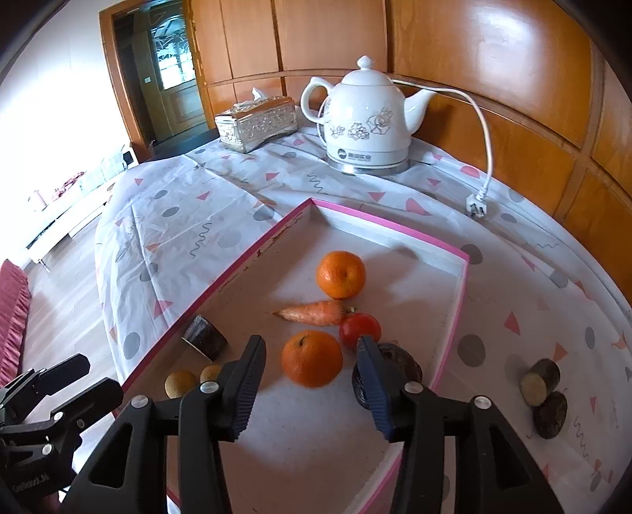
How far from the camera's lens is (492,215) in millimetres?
281

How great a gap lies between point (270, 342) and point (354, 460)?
112 millimetres

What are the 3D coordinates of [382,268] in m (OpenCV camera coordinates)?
(0.070, -0.007, 0.229)

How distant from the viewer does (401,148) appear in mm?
328

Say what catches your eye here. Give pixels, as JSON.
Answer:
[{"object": "pink-rimmed tray", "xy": [462, 301]}]

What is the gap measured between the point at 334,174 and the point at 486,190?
0.762 feet

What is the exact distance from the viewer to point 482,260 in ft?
0.740

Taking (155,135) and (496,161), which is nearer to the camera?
(496,161)

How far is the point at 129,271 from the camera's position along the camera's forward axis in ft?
0.871

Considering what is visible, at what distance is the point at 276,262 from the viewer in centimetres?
24.4

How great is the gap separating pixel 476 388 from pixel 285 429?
152 millimetres

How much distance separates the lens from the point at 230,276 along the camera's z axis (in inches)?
8.30

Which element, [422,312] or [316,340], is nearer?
[316,340]

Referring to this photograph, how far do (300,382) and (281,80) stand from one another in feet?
2.578

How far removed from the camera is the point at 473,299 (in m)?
0.199

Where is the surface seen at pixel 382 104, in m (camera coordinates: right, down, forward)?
(0.103, -0.247, 0.274)

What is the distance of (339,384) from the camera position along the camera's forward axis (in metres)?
0.163

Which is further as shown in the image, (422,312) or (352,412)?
(422,312)
